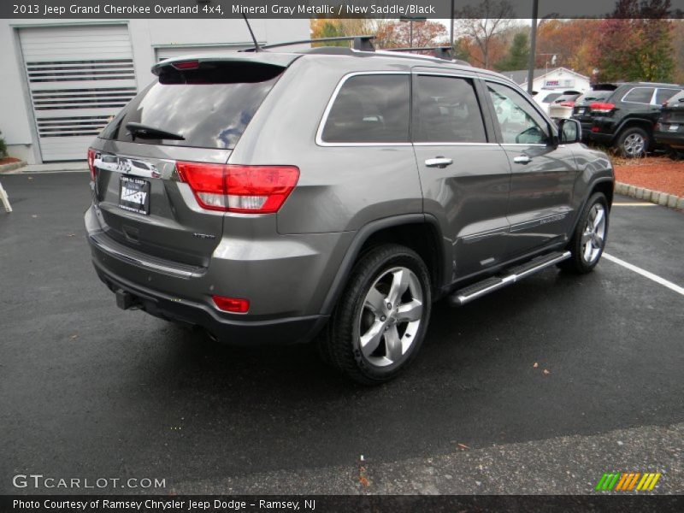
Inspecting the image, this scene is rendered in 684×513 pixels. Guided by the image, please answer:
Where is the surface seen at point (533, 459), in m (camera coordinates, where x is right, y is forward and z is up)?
(0.92, 2.52, -0.98)

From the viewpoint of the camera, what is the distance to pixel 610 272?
206 inches

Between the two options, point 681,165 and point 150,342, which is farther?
point 681,165

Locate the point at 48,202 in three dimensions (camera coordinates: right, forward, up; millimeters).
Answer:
(-4913, 8703, 908)

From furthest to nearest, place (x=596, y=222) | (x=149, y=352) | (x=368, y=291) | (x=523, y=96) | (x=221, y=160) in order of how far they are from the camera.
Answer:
(x=596, y=222) > (x=523, y=96) > (x=149, y=352) > (x=368, y=291) > (x=221, y=160)

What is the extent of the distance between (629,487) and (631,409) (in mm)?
666

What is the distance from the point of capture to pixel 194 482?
2350mm

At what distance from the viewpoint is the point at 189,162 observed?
2.48 metres

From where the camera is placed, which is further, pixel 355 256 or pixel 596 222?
pixel 596 222

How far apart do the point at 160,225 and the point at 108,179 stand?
0.64 meters

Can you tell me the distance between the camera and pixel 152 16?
12867 millimetres

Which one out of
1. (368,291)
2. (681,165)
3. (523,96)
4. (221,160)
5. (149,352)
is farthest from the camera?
(681,165)

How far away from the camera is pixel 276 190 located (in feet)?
7.95

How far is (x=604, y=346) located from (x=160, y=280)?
2990 millimetres

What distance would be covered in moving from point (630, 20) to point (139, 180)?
29.9 metres

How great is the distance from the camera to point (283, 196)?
96.0 inches

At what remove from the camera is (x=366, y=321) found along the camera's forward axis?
303 centimetres

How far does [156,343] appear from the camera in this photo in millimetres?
3631

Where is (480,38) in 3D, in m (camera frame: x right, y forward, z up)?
(15.14, 56.69, 23.80)

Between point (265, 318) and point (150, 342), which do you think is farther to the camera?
point (150, 342)

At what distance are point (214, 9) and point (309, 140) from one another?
39.9ft

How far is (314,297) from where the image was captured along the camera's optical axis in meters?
2.59

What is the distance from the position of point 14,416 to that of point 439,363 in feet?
8.16
